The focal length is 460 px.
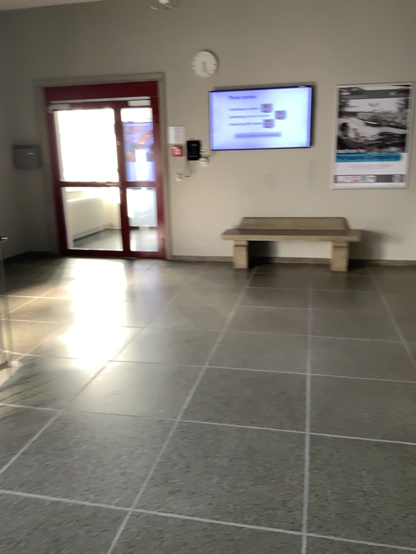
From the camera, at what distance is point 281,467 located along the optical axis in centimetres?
211

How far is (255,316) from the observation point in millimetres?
4137

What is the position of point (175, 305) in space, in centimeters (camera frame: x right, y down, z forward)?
(-32, 29, 452)

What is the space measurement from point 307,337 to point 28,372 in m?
2.06

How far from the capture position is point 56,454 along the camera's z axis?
7.41 ft

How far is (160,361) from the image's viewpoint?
3262 millimetres

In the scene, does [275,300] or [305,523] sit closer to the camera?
[305,523]

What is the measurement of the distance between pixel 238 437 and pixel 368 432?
660 millimetres

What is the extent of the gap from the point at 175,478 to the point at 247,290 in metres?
3.04

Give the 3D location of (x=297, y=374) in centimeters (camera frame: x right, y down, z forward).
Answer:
(57, 64, 301)

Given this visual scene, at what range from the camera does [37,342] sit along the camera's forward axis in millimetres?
3672

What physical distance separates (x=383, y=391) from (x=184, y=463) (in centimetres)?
131

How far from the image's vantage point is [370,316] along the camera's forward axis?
13.3 feet

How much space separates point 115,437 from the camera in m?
2.38

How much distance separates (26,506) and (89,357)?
4.86ft

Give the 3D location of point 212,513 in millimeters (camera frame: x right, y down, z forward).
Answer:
(14, 950, 1855)

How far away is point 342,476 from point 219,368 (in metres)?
1.23

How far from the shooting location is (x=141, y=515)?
6.08 feet

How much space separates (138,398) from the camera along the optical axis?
277cm
